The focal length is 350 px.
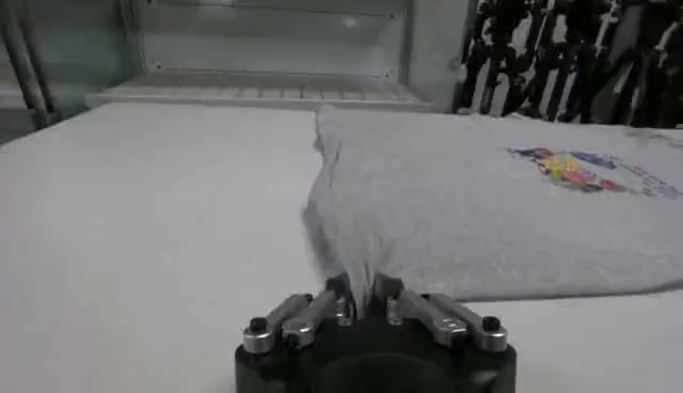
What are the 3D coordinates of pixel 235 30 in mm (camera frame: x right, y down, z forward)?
(-361, -574, 1178)

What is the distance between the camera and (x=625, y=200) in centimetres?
37.0

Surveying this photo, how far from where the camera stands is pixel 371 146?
468 mm

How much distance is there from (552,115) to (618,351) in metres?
1.201

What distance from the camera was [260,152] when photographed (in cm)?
43.6

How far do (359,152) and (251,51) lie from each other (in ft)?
3.125

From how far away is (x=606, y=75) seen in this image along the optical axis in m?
1.270

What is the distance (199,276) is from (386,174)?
0.229 meters

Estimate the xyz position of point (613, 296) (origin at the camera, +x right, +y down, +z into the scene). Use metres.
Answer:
(0.187, 0.066, 0.241)

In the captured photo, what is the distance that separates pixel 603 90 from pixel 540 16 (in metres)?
0.669

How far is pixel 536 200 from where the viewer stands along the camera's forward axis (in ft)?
1.179

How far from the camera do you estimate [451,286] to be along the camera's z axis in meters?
0.232

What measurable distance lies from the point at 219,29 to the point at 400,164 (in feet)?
3.406

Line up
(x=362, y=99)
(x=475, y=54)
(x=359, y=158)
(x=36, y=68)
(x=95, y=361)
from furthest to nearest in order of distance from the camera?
(x=475, y=54)
(x=362, y=99)
(x=36, y=68)
(x=359, y=158)
(x=95, y=361)

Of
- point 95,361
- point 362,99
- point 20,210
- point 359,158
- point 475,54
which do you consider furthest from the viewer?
point 475,54

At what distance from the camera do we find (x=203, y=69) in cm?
121.9

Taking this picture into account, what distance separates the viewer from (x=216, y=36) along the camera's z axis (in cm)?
118.0

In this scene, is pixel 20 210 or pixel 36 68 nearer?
pixel 20 210

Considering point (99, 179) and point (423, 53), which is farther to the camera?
point (423, 53)

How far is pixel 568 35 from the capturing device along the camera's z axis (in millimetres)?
1144

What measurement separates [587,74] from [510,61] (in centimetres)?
38.1

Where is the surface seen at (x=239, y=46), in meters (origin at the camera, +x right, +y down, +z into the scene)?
(-0.353, -0.529, 1.201)

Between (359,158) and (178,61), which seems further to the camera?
(178,61)
